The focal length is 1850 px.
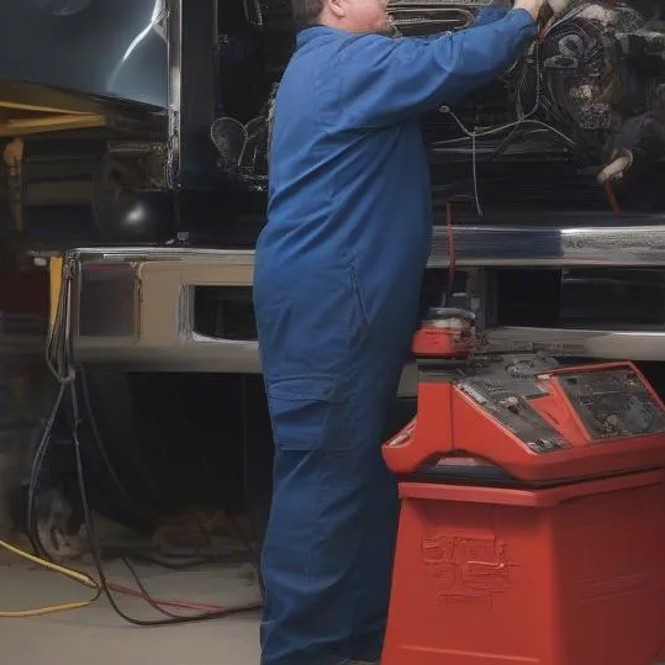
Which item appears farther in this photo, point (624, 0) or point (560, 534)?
point (624, 0)

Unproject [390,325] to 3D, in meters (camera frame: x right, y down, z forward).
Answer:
(0.12, -0.01, 3.67)

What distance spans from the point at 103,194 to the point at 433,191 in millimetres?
1346

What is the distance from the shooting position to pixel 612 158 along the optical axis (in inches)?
154

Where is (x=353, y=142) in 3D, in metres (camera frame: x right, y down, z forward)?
(0.04, -0.38, 3.71)

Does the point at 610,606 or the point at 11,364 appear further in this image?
the point at 11,364

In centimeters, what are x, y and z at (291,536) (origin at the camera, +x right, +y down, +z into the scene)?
(-8, 40, 366)

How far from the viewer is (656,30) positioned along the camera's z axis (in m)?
3.91

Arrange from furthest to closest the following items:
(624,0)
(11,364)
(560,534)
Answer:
1. (11,364)
2. (624,0)
3. (560,534)

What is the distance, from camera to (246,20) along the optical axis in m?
4.55

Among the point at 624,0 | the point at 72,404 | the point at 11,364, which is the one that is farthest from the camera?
the point at 11,364

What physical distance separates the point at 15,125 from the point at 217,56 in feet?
6.04

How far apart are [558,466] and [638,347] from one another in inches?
18.4

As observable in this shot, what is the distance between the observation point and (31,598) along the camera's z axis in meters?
4.79

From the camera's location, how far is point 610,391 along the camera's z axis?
137 inches

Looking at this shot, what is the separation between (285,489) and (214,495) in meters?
1.51

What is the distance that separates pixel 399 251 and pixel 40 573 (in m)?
1.97

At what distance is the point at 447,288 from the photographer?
386 centimetres

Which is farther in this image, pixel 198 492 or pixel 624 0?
pixel 198 492

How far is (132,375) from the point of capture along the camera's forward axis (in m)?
4.73

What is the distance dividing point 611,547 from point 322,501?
59cm

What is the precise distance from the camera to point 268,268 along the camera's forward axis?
3.74 meters

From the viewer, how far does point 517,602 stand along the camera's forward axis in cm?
328
